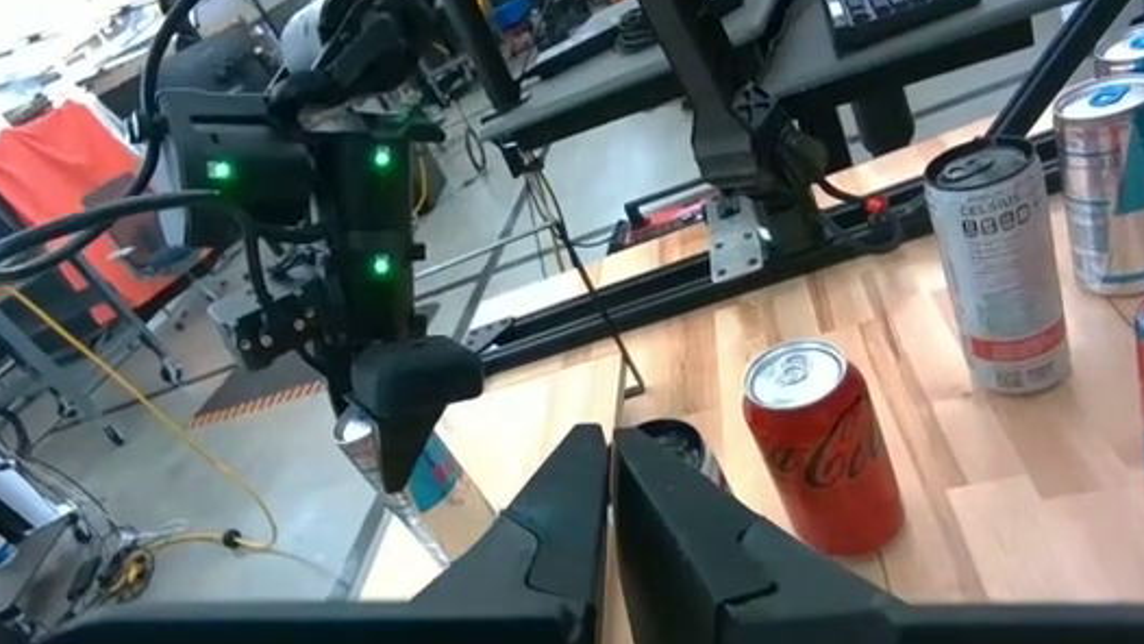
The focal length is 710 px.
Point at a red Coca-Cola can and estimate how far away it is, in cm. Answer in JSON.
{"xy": [810, 414], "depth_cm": 35.6}
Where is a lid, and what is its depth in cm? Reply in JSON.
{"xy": [794, 373], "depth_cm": 37.6}
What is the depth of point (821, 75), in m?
0.86
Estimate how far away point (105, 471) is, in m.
3.66
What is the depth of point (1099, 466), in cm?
38.2
